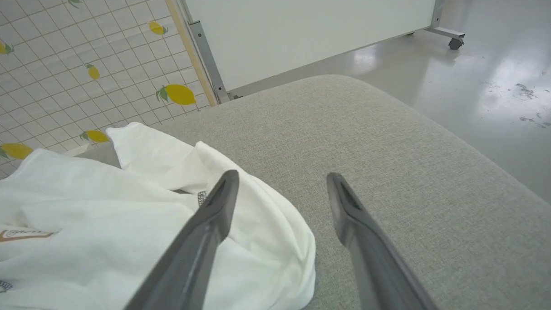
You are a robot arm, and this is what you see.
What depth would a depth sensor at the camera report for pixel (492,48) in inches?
40.2
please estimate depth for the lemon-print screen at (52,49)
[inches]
23.4
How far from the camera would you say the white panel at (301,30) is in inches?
38.1
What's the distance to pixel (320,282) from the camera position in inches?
6.0
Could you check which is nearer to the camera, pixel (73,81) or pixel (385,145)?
pixel (385,145)
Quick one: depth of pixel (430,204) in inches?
7.3
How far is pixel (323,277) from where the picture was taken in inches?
6.1
